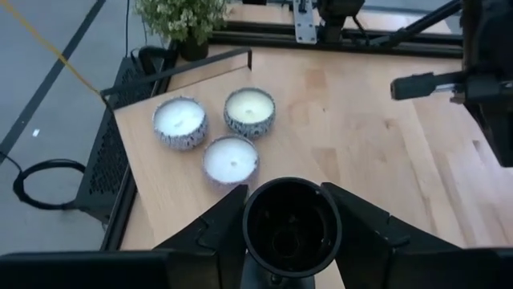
The left/right gap between the gripper fingers and the candle stick holder at column 180, row 121 measures 9.8 centimeters left.
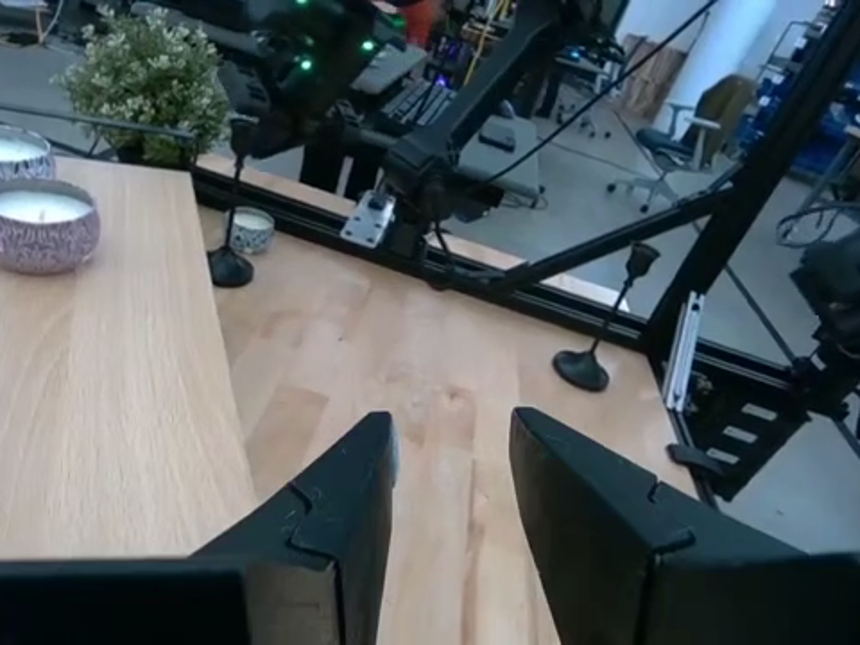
The left/right gap between the gripper fingers and the patterned candle bowl at column 36, row 214 measures 21.2 centimeters left.
